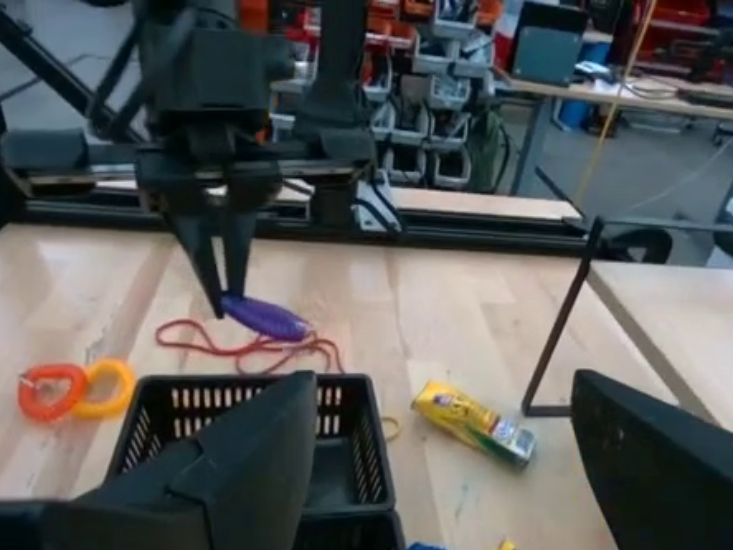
**What does the yellow crayon pack located at column 444, row 405 measure across? (Unit: centimetres)**
3.0 cm, roughly.

**Before I go further, how long is the yellow crayon pack located at column 444, row 405? (Unit: centimetres)**
Approximately 9.1 cm.

**please estimate depth for the yellow crayon pack located at column 444, row 405
(Unit: centimetres)**
Somewhere near 40.6 cm.

**Give the depth of the black basket located at column 180, row 402 relative to the camera. (Unit: centimetres)**
Roughly 36.1 cm from the viewpoint.

